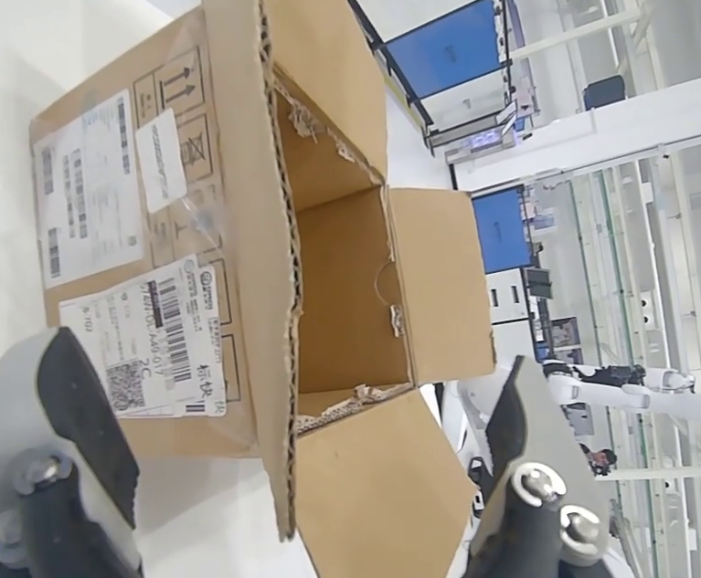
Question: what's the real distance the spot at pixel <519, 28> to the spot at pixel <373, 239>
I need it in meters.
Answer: Approx. 7.393 meters

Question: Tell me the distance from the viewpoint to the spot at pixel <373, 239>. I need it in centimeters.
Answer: Approx. 46.2 centimeters

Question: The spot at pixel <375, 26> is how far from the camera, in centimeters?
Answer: Approx. 390.6 centimeters

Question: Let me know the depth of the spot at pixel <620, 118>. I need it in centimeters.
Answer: Approx. 652.8 centimeters

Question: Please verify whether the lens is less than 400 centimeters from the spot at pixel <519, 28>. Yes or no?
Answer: No

